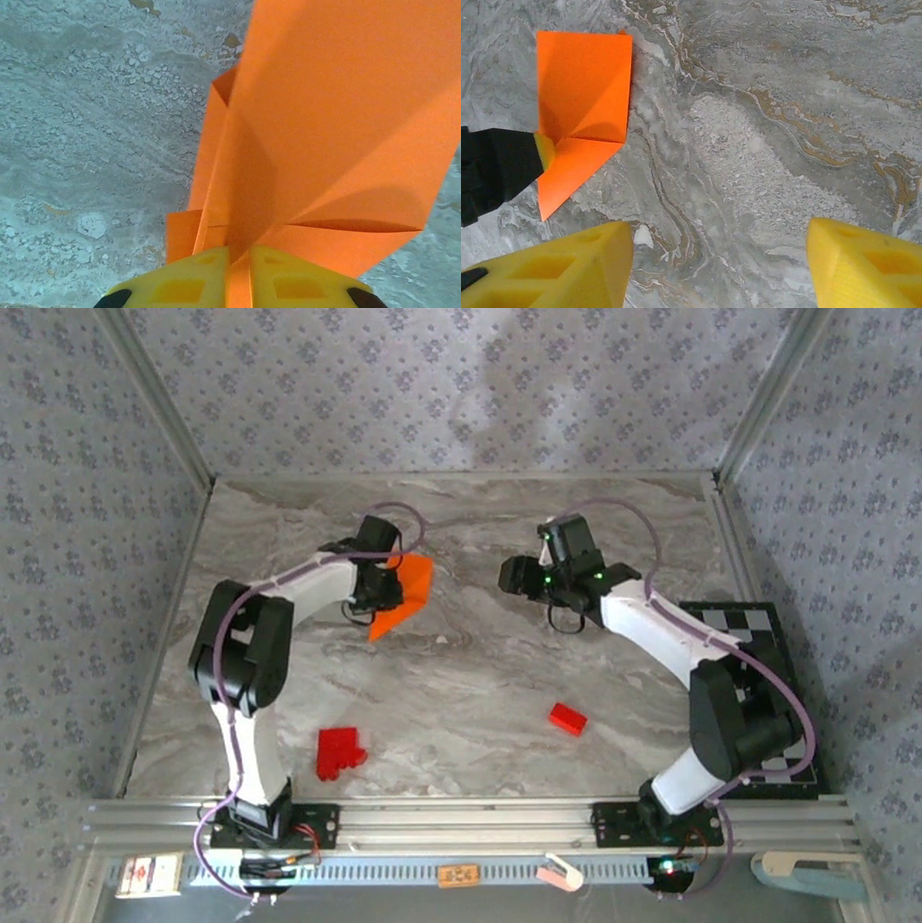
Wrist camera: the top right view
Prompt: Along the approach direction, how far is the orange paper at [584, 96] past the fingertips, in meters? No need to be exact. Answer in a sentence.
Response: Along the tool axis, the orange paper at [584, 96] sits beyond the tool tip by 0.21 m.

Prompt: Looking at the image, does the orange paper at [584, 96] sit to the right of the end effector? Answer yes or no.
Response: No

